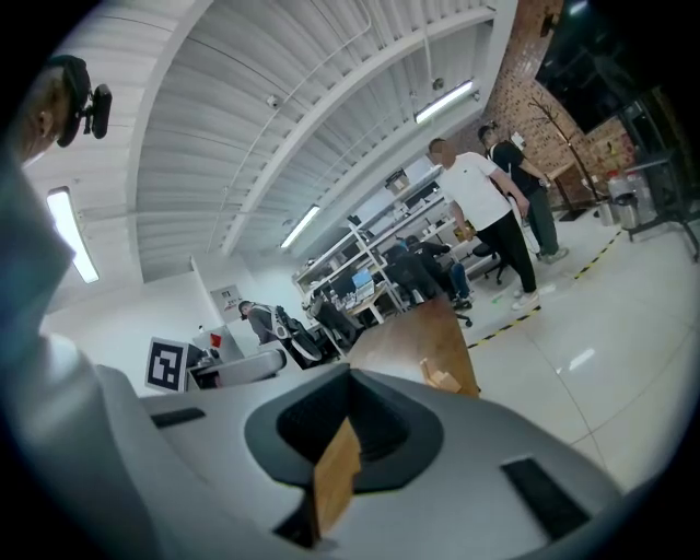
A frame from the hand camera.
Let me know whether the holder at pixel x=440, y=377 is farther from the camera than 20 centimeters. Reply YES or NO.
YES.

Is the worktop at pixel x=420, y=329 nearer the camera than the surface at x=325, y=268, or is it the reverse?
The worktop at pixel x=420, y=329.

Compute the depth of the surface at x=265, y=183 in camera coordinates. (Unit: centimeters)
180.6 centimeters.

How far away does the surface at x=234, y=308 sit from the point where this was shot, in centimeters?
236.2 centimeters.

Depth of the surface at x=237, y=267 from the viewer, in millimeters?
2770 millimeters.

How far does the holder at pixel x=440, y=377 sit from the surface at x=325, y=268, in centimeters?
373.1 centimeters.

